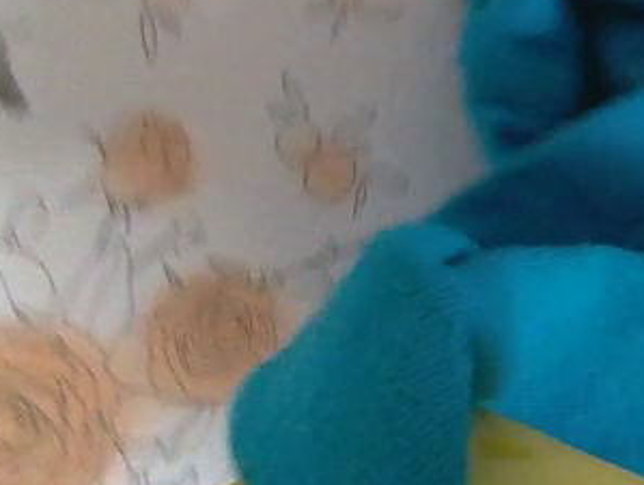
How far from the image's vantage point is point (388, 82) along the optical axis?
0.19 m

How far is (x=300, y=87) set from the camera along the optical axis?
18.4cm

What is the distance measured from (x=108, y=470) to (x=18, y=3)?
3.74 inches

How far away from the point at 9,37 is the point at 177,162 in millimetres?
41

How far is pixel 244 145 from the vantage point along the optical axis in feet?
0.60

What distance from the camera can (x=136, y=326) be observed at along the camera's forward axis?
179mm

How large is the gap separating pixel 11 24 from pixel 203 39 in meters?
0.04

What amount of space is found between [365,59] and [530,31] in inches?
1.84

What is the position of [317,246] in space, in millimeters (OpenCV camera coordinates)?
(-1, 1, 187)

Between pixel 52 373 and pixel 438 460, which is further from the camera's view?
pixel 52 373

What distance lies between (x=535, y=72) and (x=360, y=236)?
5.7 centimetres

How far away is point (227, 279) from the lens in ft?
0.60

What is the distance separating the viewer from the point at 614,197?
12.7 cm

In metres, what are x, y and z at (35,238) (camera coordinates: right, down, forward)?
(-0.056, -0.001, 0.174)

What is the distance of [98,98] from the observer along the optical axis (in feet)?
0.57

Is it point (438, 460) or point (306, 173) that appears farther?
point (306, 173)

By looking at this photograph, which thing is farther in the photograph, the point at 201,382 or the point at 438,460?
the point at 201,382

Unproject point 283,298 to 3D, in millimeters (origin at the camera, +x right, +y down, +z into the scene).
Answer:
(-8, 12, 186)

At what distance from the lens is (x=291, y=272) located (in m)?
0.19

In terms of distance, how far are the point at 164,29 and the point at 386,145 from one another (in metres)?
0.05

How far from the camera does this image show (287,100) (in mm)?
184
